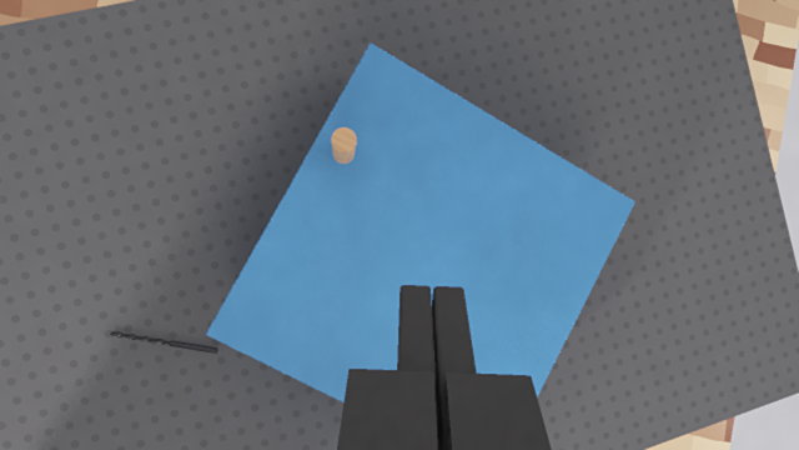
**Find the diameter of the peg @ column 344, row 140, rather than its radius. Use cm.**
approximately 1 cm

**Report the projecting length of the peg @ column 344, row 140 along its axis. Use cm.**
approximately 3 cm

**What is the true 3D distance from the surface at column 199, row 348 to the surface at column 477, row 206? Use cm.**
approximately 18 cm

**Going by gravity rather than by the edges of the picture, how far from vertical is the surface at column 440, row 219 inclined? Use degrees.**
approximately 90°

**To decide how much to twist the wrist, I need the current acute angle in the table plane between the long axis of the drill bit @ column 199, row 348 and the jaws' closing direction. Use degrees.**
approximately 10°

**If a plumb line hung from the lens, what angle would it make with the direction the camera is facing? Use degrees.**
approximately 8°

